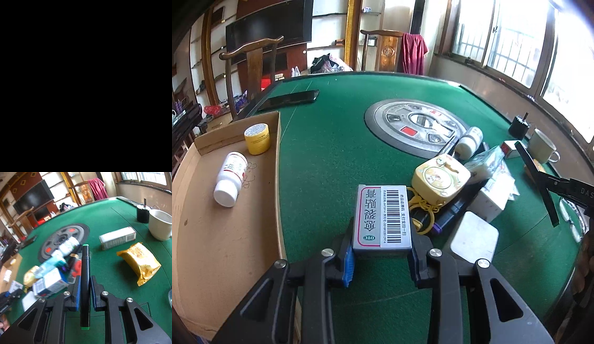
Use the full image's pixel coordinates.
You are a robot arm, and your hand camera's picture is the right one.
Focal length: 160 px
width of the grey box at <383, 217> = 3.2 centimeters
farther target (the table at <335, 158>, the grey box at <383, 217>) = The table
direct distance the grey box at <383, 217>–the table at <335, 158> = 13.7 centimeters
